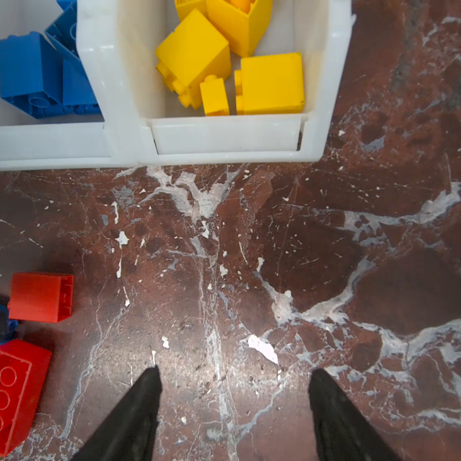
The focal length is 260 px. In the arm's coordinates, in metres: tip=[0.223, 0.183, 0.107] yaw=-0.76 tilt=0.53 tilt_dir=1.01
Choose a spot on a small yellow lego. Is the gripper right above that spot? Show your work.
Small yellow lego: pixel (193, 53)
Where the gripper would land: (244, 311)
Offset right in the picture ≈ -0.031 m
Offset up in the picture ≈ 0.163 m
Picture right, in the arm's axes = (cos(yaw), sin(yaw)) = (cos(-0.76), sin(-0.76)) = (0.725, -0.689)
Picture up, in the arm's axes = (-sin(yaw), cos(yaw)) = (0.689, 0.725)
Move = offset right * picture right + offset up * picture up = -0.031 * (0.725, -0.689) + 0.163 * (0.689, 0.725) = (0.090, 0.140) m
Goal = tip + move = (0.223, 0.183) + (0.090, 0.140) = (0.313, 0.323) m
Distance to move = sqrt(0.090^2 + 0.140^2) = 0.166 m
Lined up (within 0.02 m)? 0.166 >= 0.02, so no
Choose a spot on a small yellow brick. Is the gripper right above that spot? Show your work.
Small yellow brick: pixel (211, 87)
Where the gripper would land: (244, 311)
Offset right in the picture ≈ -0.019 m
Offset up in the picture ≈ 0.141 m
Picture right, in the arm's axes = (cos(yaw), sin(yaw)) = (cos(-0.76), sin(-0.76)) = (0.725, -0.689)
Picture up, in the arm's axes = (-sin(yaw), cos(yaw)) = (0.689, 0.725)
Move = offset right * picture right + offset up * picture up = -0.019 * (0.725, -0.689) + 0.141 * (0.689, 0.725) = (0.083, 0.115) m
Goal = tip + move = (0.223, 0.183) + (0.083, 0.115) = (0.306, 0.298) m
Distance to move = sqrt(0.083^2 + 0.115^2) = 0.142 m
Lined up (within 0.02 m)? 0.142 >= 0.02, so no
